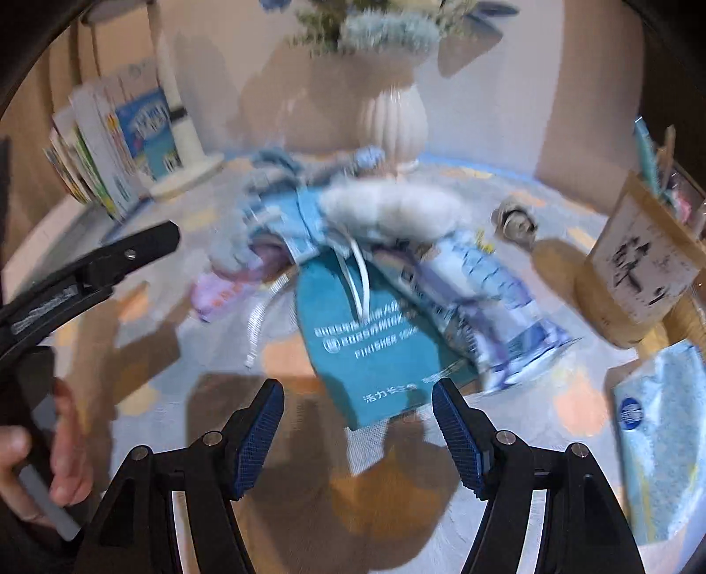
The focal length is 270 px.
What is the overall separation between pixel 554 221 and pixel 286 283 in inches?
11.78

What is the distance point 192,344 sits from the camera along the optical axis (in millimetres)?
172

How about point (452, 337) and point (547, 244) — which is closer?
point (452, 337)

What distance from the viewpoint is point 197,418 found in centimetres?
13.9

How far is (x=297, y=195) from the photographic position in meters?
0.161

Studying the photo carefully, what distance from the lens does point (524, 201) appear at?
265 millimetres

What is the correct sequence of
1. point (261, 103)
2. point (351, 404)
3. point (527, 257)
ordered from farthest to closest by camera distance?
point (261, 103) → point (527, 257) → point (351, 404)

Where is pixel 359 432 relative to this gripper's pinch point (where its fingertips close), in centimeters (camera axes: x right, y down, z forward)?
(0.1, 2.7, 0.5)

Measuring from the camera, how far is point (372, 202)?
0.456 ft

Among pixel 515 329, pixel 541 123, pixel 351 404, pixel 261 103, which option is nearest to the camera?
pixel 515 329

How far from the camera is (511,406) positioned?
0.440 ft

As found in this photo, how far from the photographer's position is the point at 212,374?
0.157m

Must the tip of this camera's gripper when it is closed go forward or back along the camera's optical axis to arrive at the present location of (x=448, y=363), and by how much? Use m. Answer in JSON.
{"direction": "forward", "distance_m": 0.023}

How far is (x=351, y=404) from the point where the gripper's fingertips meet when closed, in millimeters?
16

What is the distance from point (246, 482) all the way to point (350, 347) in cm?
10.5

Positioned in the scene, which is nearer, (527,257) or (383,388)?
(383,388)

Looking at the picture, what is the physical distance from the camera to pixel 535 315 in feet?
0.384

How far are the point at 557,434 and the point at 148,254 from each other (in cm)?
24.5

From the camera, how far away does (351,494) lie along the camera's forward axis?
114mm

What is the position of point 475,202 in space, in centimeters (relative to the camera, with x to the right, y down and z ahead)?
(13.0, -12.1, 25.9)

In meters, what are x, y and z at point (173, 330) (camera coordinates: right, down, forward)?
(-0.145, 0.014, 0.180)

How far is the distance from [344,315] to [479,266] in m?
0.088

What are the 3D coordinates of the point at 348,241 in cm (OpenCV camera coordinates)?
(-0.4, -4.2, 15.8)

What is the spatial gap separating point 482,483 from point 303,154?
1.515 ft

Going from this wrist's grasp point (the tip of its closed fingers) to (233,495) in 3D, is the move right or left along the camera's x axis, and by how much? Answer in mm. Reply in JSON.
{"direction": "left", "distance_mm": 35}

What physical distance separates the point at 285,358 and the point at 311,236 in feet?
0.251

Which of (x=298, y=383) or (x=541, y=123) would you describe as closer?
(x=298, y=383)
